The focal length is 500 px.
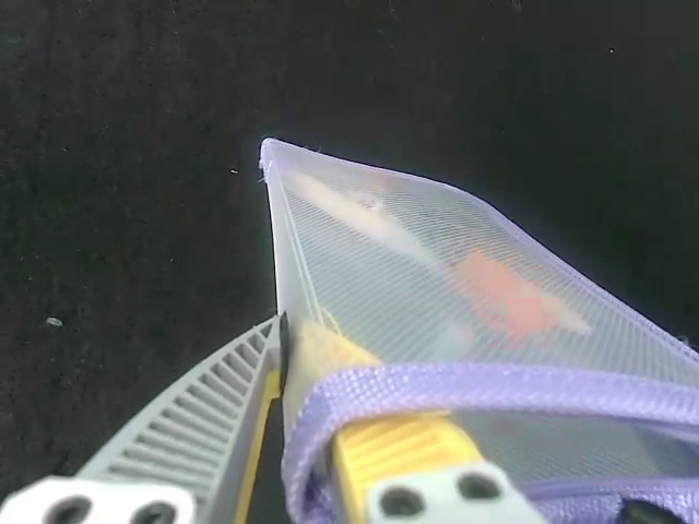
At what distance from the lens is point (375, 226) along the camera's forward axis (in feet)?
0.765

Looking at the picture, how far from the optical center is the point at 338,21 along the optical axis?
0.934ft

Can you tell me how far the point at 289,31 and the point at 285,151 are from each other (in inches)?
2.79

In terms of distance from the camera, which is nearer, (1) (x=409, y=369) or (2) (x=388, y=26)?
(1) (x=409, y=369)

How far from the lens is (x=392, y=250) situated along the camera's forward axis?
0.221 m

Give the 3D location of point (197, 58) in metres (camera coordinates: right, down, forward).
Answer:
(-0.077, -0.108, 0.273)

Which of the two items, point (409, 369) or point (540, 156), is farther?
point (540, 156)

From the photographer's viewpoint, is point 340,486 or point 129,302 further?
point 129,302

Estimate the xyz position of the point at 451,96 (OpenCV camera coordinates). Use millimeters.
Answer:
(67, -93, 293)

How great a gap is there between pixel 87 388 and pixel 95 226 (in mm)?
84

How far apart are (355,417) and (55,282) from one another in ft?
0.752

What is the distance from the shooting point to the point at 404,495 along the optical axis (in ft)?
0.236

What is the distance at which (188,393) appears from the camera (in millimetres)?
97

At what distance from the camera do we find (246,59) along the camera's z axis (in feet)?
0.909

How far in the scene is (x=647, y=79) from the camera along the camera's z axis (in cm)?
31.3

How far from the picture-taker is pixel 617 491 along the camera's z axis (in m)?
0.136

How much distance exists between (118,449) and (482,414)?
0.064 m

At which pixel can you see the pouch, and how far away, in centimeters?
(437,284), 21.2 centimeters
